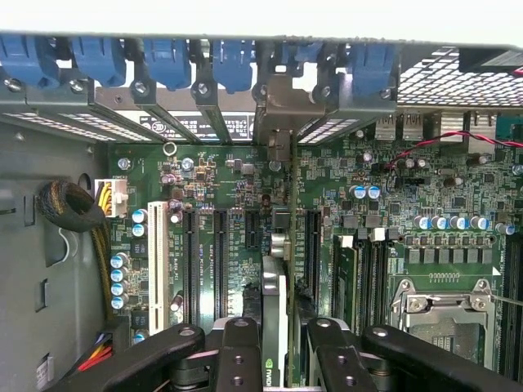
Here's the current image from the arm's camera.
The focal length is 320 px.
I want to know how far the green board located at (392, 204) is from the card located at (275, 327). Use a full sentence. Measured point to point, the green board located at (392, 204) and the card located at (275, 327) are 125 mm apart.
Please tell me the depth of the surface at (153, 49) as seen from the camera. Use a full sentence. From the viewpoint of this photo, the surface at (153, 49) is 91 mm away.
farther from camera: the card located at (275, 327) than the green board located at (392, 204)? no
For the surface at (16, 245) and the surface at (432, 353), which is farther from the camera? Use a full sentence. Out of the surface at (16, 245) and the surface at (432, 353), the one further from the camera is the surface at (16, 245).
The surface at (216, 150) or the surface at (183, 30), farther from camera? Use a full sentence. Between the surface at (183, 30) and the surface at (216, 150), the one that lies farther from the camera is the surface at (216, 150).
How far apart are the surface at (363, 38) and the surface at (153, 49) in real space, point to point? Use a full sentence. The surface at (363, 38) and the surface at (153, 49) sit about 58 mm from each other.
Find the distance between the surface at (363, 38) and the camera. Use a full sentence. In camera coordinates, the surface at (363, 38) has a depth of 67 mm.
